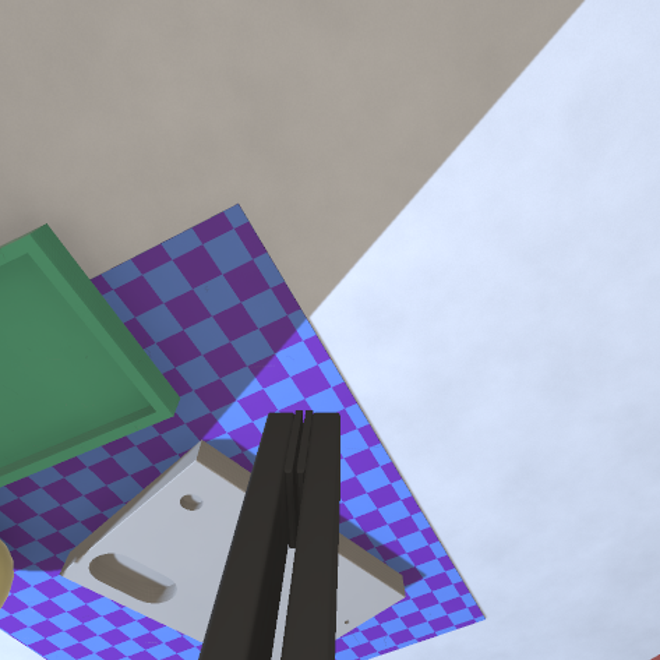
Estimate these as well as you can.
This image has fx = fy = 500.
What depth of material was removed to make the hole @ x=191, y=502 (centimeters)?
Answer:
0.6
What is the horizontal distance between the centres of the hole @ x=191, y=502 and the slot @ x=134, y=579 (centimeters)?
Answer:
8.4
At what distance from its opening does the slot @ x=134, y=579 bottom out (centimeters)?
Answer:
1.2
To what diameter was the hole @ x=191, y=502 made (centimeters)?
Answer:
1.4
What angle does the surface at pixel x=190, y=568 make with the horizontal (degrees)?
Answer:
0
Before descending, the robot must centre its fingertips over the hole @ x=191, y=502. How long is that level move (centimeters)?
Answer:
18.2
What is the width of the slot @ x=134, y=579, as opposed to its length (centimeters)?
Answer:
3.2
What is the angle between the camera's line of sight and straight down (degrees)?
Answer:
29
